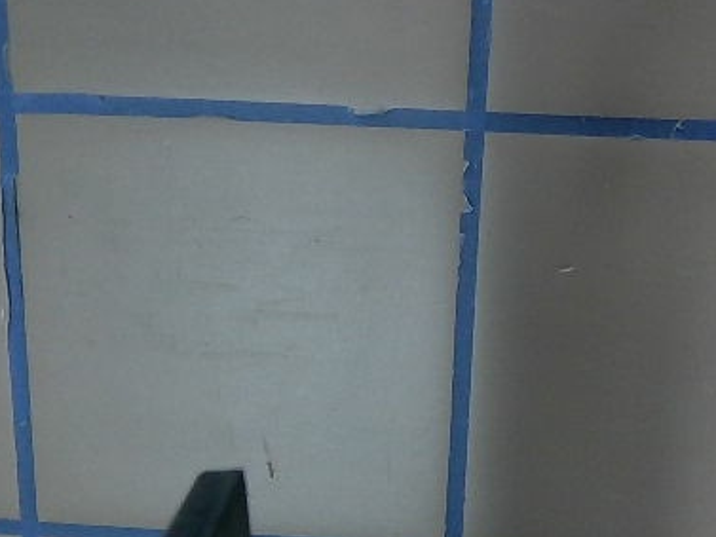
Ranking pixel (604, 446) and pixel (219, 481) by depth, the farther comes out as pixel (604, 446).
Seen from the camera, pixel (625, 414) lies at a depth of 0.460 m.
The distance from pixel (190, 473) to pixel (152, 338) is 0.079 m.
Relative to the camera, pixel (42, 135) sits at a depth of 0.472 m.
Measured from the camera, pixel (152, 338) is 0.487 m away.
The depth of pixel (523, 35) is 0.427 m.
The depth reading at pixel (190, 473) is 0.500 m.
